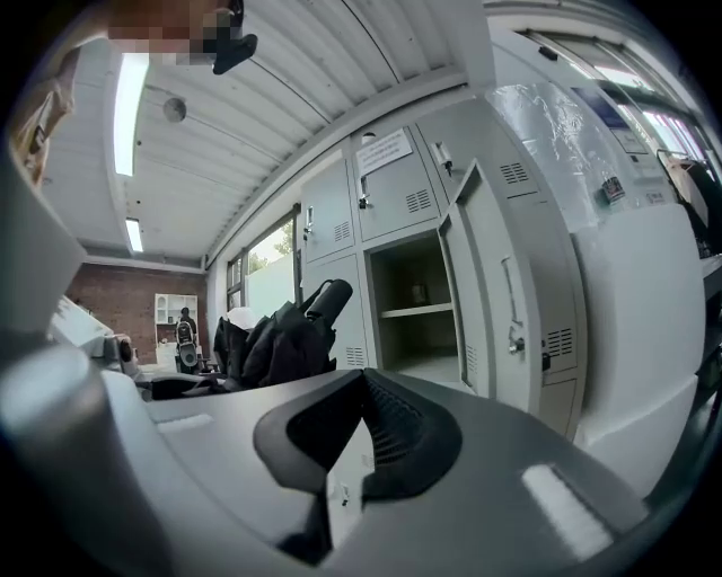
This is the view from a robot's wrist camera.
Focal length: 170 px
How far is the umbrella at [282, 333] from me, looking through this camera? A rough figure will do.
129 mm, roughly.

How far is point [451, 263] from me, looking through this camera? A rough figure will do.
399 mm, roughly.

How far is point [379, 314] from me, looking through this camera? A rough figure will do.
546 mm, roughly.

